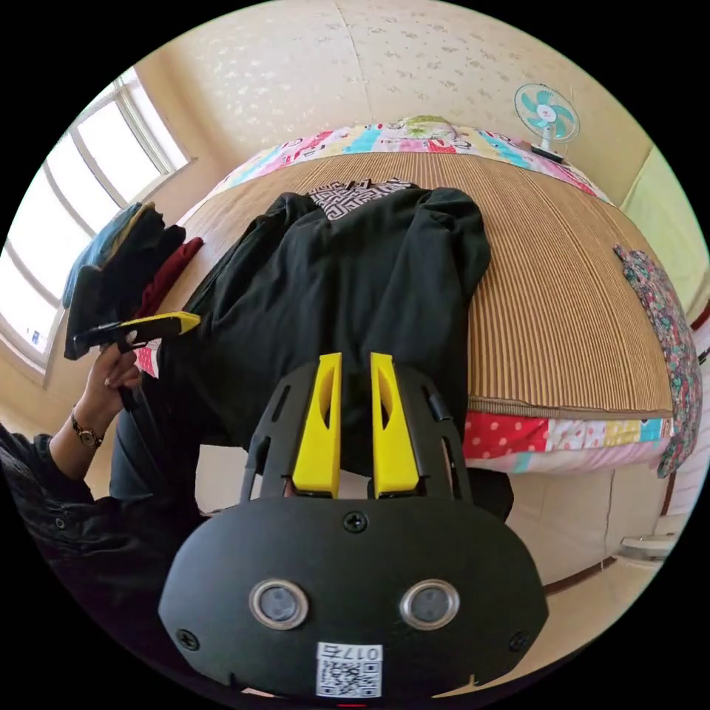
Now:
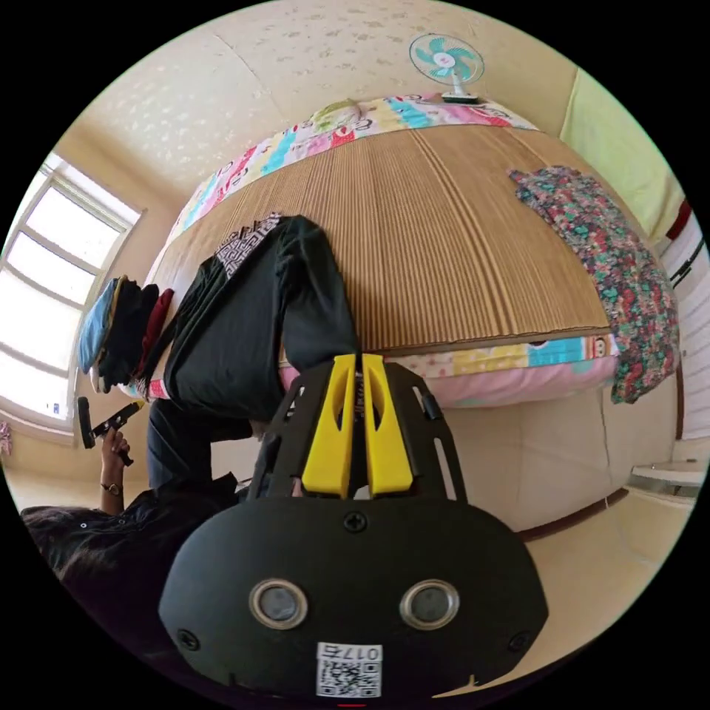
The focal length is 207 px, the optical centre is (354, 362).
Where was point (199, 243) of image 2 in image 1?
[251, 199]
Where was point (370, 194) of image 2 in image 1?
[502, 212]
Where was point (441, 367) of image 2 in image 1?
[589, 428]
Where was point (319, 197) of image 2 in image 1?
hidden
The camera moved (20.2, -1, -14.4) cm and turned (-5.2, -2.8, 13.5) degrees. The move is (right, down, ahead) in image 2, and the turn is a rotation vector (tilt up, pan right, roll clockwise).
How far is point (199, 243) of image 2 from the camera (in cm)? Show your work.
Same point in image 1: (251, 199)
Lens distortion: too large to triangulate
Depth ≈ 64.8 cm
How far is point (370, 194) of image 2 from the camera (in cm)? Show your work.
Same point in image 1: (502, 212)
Lens distortion: too large to triangulate
Depth ≈ 39.8 cm
